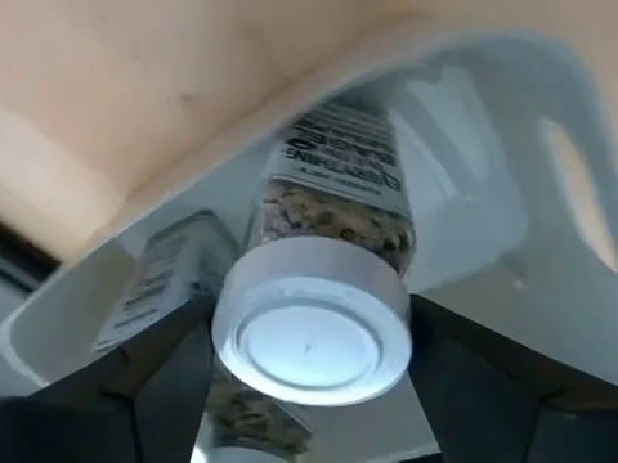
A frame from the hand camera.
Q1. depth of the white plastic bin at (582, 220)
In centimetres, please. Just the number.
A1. 19.8

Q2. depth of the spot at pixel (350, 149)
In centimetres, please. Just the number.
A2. 12.7

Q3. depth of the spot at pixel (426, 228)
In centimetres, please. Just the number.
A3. 20.2

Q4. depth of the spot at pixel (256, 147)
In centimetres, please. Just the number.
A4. 17.8

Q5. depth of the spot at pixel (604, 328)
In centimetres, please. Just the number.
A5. 14.6

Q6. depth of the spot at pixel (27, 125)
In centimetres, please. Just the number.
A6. 17.7

